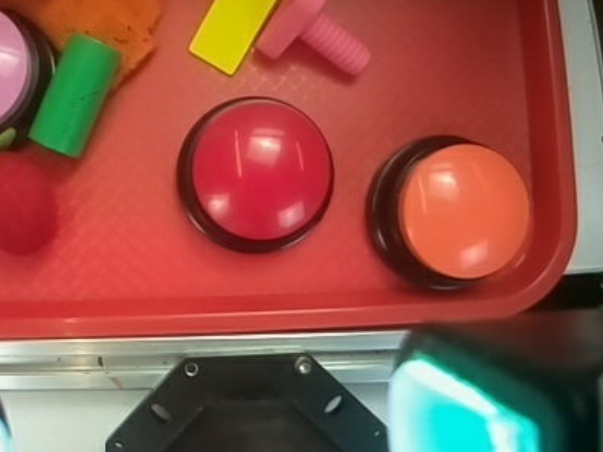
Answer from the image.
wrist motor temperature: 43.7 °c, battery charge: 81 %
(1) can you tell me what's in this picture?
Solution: a red tray holds a few dome push buttons along with a green cylinder, a yellow block, a pink toy bolt and some orange cloth, with part of a black gripper at the bottom.
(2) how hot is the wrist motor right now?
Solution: the wrist motor is at 43.7 °c.
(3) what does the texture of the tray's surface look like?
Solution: it has a fine, raised criss-cross texture all over it.
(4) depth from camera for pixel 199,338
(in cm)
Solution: about 27.0 cm
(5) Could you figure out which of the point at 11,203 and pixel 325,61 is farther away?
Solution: pixel 325,61
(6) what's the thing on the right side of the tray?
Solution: it's an orange dome-shaped push button with a black base.
